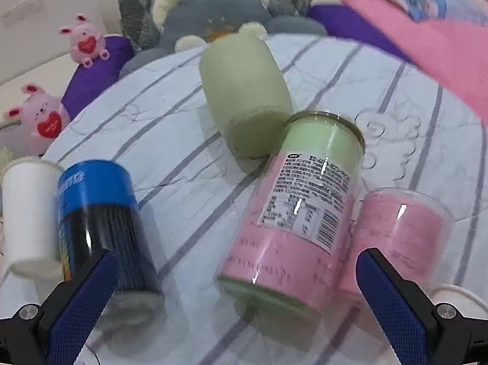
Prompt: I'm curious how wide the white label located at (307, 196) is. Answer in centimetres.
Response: My estimate is 4.3 cm.

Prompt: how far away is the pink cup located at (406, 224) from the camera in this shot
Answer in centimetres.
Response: Looks like 13.8 cm.

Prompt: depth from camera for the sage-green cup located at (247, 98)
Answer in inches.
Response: I'd say 8.7 in.

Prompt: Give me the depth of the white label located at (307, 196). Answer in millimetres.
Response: Approximately 152 mm.

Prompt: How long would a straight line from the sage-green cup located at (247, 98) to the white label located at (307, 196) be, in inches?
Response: I get 4.1 in.

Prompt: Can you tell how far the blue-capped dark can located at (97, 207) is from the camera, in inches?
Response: Close to 6.7 in.

